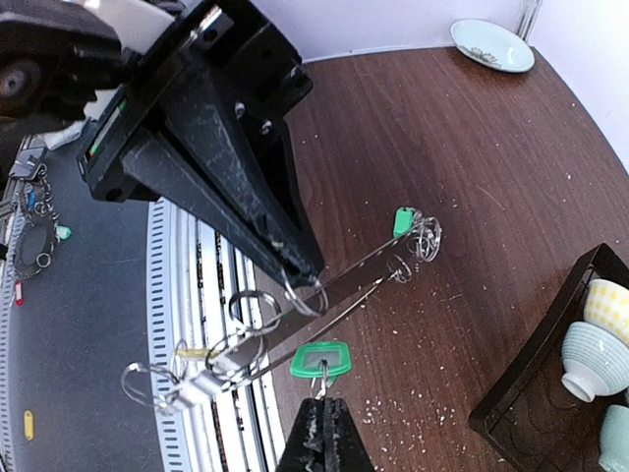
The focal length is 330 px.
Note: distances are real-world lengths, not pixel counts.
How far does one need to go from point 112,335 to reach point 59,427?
7.28 inches

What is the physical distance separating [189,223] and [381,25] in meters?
0.55

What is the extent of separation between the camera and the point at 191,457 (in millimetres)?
323

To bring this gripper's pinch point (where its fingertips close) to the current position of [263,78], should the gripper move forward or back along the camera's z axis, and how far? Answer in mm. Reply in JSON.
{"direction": "forward", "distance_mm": 41}

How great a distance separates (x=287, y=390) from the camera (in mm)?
359

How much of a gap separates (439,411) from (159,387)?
0.34 metres

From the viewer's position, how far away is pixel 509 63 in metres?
0.56

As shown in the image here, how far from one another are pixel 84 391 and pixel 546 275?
2.209 ft

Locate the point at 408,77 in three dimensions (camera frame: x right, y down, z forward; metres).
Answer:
(0.165, -0.289, 0.559)

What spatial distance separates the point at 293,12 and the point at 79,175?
1.701ft

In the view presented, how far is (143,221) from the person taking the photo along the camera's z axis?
1.529 feet

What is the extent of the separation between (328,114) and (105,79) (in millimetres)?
483

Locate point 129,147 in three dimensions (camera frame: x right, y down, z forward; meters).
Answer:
(-0.068, -0.031, 0.104)

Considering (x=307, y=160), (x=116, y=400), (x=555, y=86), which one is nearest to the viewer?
(x=116, y=400)

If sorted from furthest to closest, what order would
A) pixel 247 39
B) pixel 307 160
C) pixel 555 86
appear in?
pixel 555 86
pixel 307 160
pixel 247 39

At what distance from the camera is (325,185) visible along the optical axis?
470 millimetres

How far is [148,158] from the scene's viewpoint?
103mm

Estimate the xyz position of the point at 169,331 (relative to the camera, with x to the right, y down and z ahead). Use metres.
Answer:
(-0.195, 0.128, 0.393)

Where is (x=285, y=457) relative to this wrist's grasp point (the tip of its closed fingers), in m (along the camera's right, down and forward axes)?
(-0.009, -0.004, -0.029)

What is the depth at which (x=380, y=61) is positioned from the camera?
58.3cm

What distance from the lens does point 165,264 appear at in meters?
0.43

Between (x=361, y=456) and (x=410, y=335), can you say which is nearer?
(x=361, y=456)

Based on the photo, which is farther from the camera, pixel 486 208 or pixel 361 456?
pixel 486 208

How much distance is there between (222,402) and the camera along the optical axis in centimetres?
35.5

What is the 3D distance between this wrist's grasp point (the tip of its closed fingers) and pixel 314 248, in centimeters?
5.5

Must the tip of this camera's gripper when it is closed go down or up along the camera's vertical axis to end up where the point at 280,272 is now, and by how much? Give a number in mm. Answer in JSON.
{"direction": "up", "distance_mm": 42}

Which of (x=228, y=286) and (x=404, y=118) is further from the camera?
(x=404, y=118)
